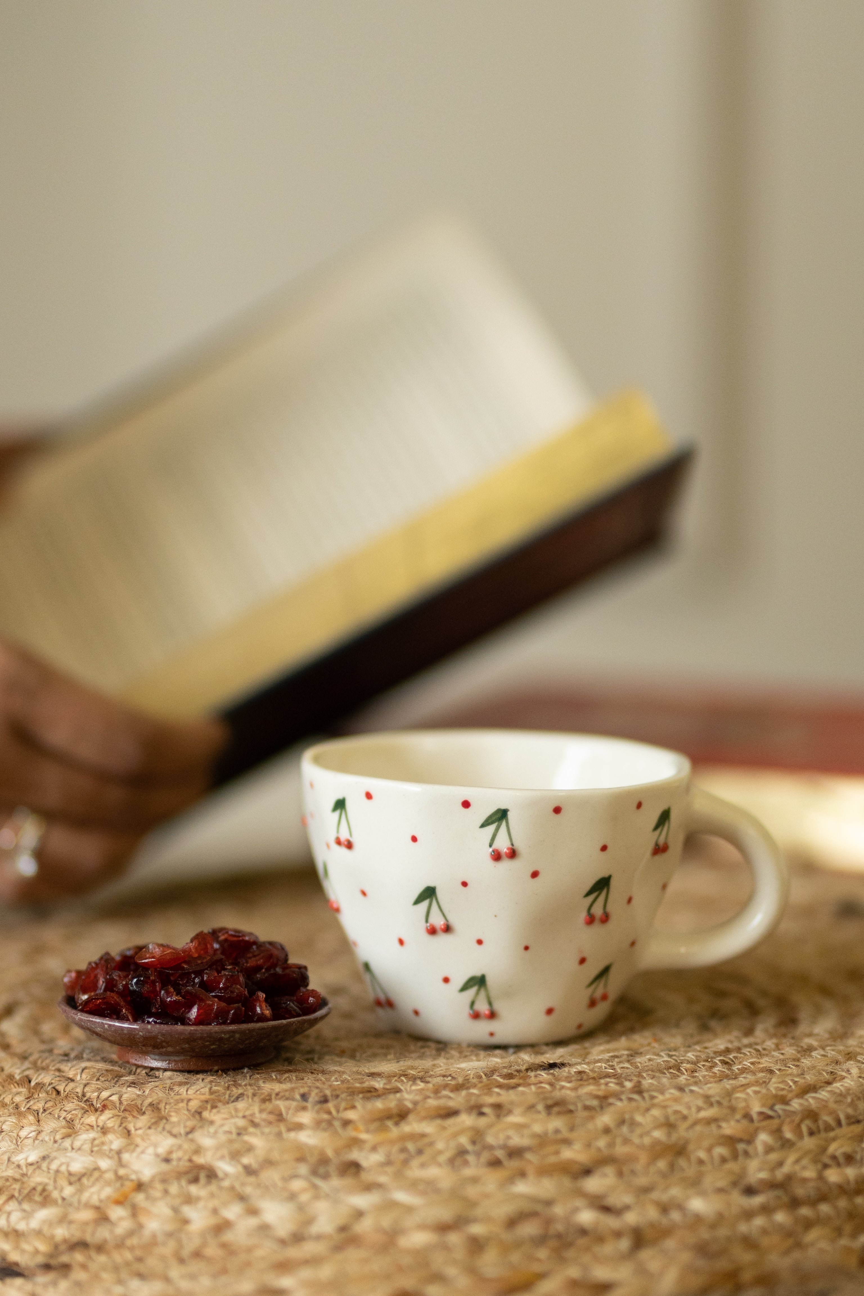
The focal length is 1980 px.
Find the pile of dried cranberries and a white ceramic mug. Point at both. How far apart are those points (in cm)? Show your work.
Pile of dried cranberries: pixel (196, 981), depth ≈ 47.6 cm
White ceramic mug: pixel (517, 874), depth ≈ 48.0 cm
Gap across the image ≈ 8.1 cm
Depth gap = 48.0 − 47.6 = 0.4 cm
Total distance = √(gap across the image² + depth gap²) = √(8.1² + 0.4²) = 8.1 cm
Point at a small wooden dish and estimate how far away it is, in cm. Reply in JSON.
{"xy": [192, 1039], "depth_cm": 47.0}
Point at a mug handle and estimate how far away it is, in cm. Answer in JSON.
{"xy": [751, 911], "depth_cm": 52.3}
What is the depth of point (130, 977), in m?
0.480
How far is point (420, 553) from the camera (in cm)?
66.7
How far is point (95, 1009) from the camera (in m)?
0.480
